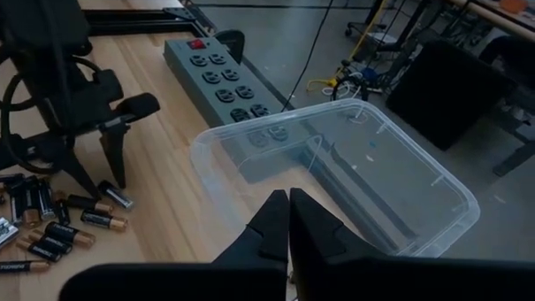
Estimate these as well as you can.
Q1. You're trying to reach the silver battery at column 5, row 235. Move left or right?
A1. left

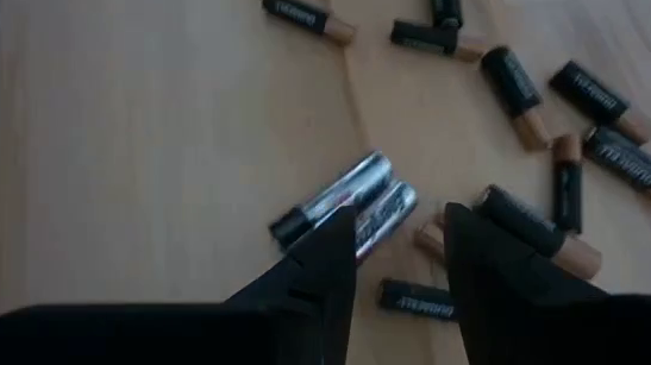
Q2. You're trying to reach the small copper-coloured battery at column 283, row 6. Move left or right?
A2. left

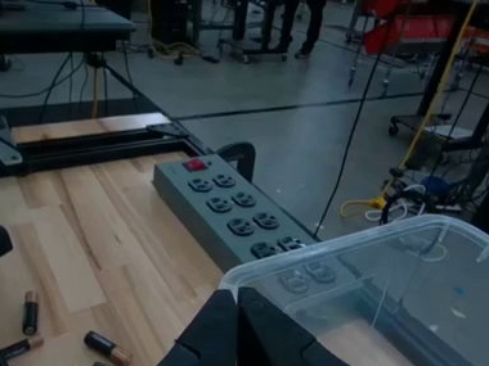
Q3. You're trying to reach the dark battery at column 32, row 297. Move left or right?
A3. left

